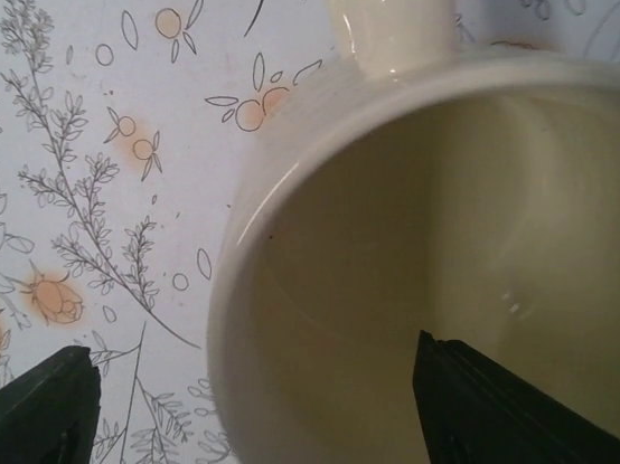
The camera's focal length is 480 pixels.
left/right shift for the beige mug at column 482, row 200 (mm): 67 right
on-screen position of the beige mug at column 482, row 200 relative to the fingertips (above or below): above
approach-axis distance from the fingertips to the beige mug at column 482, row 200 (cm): 6
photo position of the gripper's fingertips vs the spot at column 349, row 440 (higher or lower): higher
